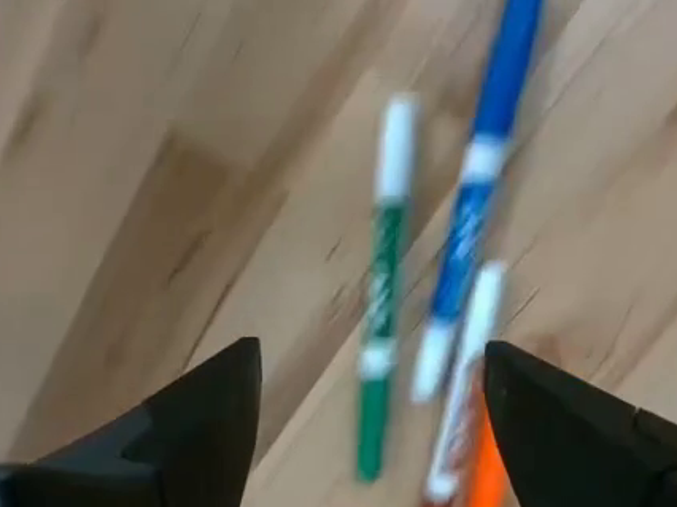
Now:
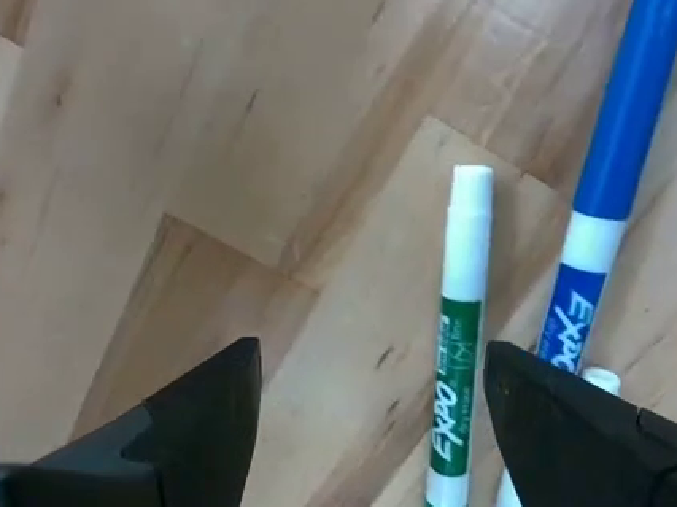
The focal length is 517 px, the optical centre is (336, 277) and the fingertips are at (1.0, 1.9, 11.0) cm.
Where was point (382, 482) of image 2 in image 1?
[325, 362]
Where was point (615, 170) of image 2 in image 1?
[498, 111]
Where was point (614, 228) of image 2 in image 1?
[498, 152]
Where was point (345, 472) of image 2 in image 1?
[297, 353]
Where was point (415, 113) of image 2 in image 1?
[360, 65]
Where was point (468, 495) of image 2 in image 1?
[392, 367]
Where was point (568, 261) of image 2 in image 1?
[468, 179]
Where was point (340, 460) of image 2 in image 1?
[293, 344]
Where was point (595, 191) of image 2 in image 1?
[485, 129]
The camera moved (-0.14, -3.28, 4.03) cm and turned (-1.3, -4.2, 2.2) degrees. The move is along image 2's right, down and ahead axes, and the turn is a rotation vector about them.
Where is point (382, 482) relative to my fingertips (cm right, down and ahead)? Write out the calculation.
Match in image 1: (325, 362)
Lens distortion: small
With the camera's turn undone = (325, 362) rotated by (1.3, 4.2, -2.2) degrees = (366, 350)
Disparity in y = 350 - 482 = -132 px
Pixels from centre = 350 - 277 = 73 px
Depth = (focal length · move down - pixels from centre · move ahead) / disparity = (517 · (-3.28) - 73 · 4.03) / (-132) = (-1695.76 - 294.19) / (-132) = -1989.95 / (-132) = 15.1 cm
Right of the camera = (x - centre x) · depth / focal length = (382 - 336) · 15.1 / 517 = 1.3 cm
Down from the camera = (y - centre y) · depth / focal length = (482 - 277) · 15.1 / 517 = 6.0 cm
From the fingertips = (right, down, depth) - fingertips = (1.3, 6.0, 15.1) - (1.0, 1.9, 11.0) = (0.3, 4.1, 4.1) cm
Would the fingertips close on that exact spot? no
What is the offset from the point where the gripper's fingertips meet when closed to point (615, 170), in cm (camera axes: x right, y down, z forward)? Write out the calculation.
Match in image 1: (498, 111)
Lens distortion: small
With the camera's turn undone = (498, 111) rotated by (1.3, 4.2, -2.2) degrees = (535, 86)
Disparity in y = 86 - 170 = -84 px
Pixels from centre = 86 - 277 = -191 px
Depth = (focal length · move down - pixels from centre · move ahead) / disparity = (517 · (-3.28) - (-191) · 4.03) / (-84) = (-1695.76 - (-769.73)) / (-84) = -926.03 / (-84) = 11.0 cm
Right of the camera = (x - centre x) · depth / focal length = (615 - 336) · 11.0 / 517 = 5.9 cm
Down from the camera = (y - centre y) · depth / focal length = (170 - 277) · 11.0 / 517 = -2.3 cm
From the fingertips = (right, down, depth) - fingertips = (5.9, -2.3, 11.0) - (1.0, 1.9, 11.0) = (4.9, -4.2, 0.0) cm
Would the fingertips close on that exact spot? no
